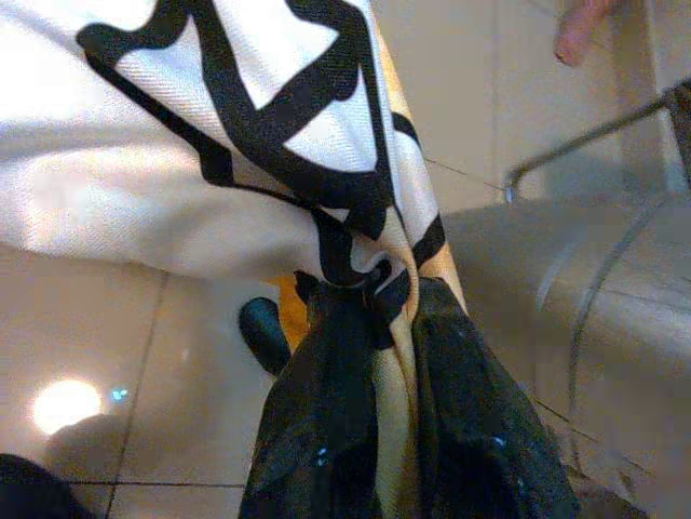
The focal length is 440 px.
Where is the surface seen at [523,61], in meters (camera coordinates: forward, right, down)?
(0.939, 0.378, -0.431)

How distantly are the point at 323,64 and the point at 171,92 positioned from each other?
0.91 inches

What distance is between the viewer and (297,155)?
0.212 ft

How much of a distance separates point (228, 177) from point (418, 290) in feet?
0.127

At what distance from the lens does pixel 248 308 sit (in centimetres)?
59.8

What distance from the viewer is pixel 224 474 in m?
0.558

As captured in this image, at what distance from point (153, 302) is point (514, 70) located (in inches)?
32.97

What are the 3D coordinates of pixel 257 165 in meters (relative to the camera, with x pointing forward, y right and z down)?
(0.067, -0.014, -0.014)

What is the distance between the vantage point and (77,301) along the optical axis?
0.524 meters

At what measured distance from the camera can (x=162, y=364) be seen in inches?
21.91

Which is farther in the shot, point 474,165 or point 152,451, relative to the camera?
point 474,165

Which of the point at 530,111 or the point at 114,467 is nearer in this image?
the point at 114,467

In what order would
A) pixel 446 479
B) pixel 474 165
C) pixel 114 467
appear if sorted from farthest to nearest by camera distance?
1. pixel 474 165
2. pixel 114 467
3. pixel 446 479

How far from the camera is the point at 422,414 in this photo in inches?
2.76

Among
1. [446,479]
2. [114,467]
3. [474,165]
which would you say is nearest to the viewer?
[446,479]

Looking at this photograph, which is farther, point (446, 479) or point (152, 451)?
point (152, 451)

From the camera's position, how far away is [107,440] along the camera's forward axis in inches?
20.29

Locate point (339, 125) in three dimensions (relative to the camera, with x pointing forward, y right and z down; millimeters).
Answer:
(66, -1, -20)

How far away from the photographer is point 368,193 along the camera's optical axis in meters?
0.069

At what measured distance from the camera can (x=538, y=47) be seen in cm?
96.6

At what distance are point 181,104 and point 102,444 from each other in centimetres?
57.4

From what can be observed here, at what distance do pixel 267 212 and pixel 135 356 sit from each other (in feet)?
1.787

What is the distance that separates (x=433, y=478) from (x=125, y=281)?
56.6 cm
